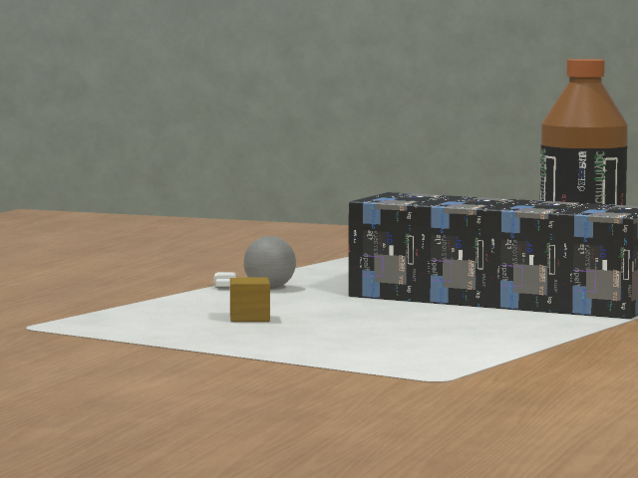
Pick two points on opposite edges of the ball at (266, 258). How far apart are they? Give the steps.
True size ≈ 3.9 cm
Opposite edges: (247, 249), (293, 272)
Apparent size = sqrt((293 - 247)^2 + (272 - 249)^2) = 51 px
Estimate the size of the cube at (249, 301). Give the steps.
True size ≈ 3.0 cm
Opposite edges: (249, 278), (249, 321)
Apparent size = 321 - 278 = 43 px
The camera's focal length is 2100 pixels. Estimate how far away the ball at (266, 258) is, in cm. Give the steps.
Distance from the camera = focal length * true size / apparent size = 2100 * 3.9 / 51 = 160.6 cm
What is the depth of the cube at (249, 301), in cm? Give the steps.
Distance from the camera = focal length * true size / apparent size = 2100 * 3.0 / 43 = 146.5 cm
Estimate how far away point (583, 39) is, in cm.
496.6
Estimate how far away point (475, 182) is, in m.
5.02
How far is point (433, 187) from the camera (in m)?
5.03
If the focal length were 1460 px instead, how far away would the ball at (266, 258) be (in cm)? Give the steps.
Distance from the camera = focal length * true size / apparent size = 1460 * 3.9 / 51 = 111.6 cm
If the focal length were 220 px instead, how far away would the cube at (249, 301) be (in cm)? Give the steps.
Distance from the camera = focal length * true size / apparent size = 220 * 3.0 / 43 = 15.3 cm
